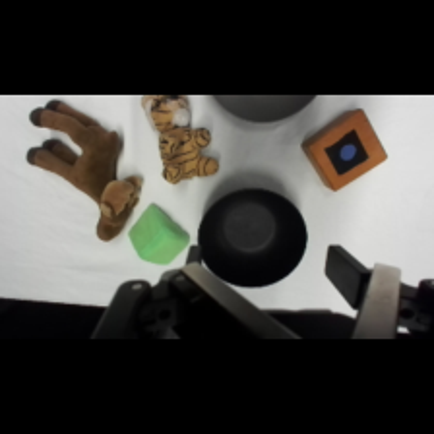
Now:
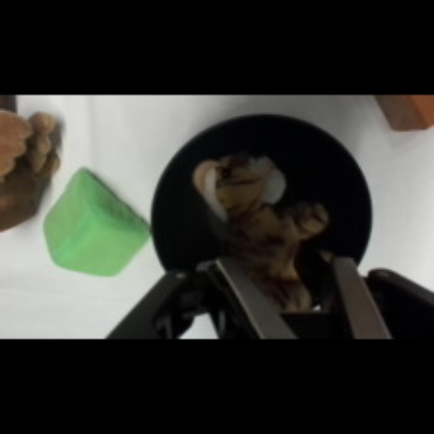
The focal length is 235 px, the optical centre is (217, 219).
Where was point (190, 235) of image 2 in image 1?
[214, 241]
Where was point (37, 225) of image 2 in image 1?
[124, 235]
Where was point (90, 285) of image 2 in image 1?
[151, 270]
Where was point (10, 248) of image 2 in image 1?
[104, 248]
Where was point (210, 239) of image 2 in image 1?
[224, 243]
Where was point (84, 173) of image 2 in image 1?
[154, 207]
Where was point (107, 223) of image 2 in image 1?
[171, 236]
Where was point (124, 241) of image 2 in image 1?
[177, 245]
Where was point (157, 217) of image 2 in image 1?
[200, 234]
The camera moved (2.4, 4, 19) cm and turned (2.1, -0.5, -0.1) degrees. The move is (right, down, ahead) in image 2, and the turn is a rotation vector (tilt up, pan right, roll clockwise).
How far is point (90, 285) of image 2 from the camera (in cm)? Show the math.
Same point in image 1: (151, 270)
Lens distortion: small
Without the rotation = (151, 270) rotated by (-2.1, 0.5, 0.1) degrees = (153, 279)
Shift in x = 153 - 90 = 63 px
Pixels from centre = 153 - 217 = -64 px
Depth = (focal length * move right - pixels from centre * move ahead) / shift = (235 * 2.4 - (-64) * 19) / 63 = (564 - (-1216)) / 63 = 1780 / 63 = 28.3 cm
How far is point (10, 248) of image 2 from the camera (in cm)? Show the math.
Same point in image 1: (104, 248)
Lens distortion: small
Without the rotation = (104, 248) rotated by (-2.1, 0.5, 0.1) degrees = (106, 256)
Shift in x = 106 - 10 = 96 px
Pixels from centre = 106 - 217 = -111 px
Depth = (focal length * move right - pixels from centre * move ahead) / shift = (235 * 2.4 - (-111) * 19) / 96 = (564 - (-2109)) / 96 = 2673 / 96 = 27.8 cm
